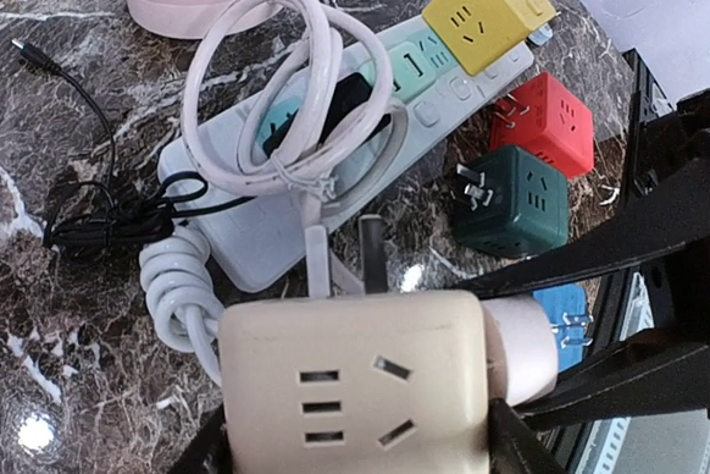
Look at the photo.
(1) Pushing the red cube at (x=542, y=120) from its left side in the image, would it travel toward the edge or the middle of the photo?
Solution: The edge
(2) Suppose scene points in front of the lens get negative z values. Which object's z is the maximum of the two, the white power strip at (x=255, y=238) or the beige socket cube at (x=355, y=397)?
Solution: The beige socket cube
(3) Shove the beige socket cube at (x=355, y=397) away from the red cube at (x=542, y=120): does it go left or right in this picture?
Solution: Left
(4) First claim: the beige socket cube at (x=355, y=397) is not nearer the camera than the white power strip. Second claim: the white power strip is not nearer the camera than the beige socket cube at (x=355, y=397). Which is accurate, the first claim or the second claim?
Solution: The second claim
